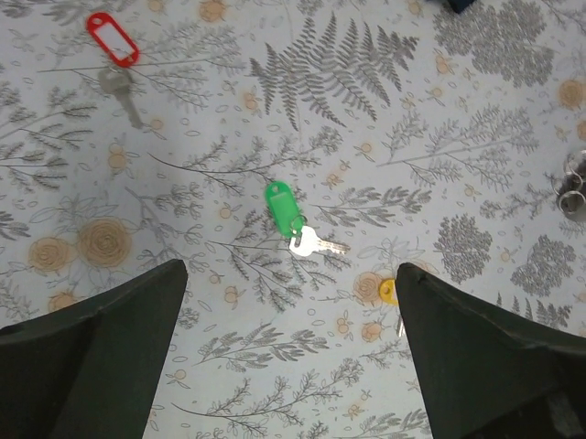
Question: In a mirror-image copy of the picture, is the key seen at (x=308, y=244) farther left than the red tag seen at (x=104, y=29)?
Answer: Yes.

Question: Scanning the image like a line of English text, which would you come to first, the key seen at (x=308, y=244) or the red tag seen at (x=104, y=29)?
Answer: The red tag.

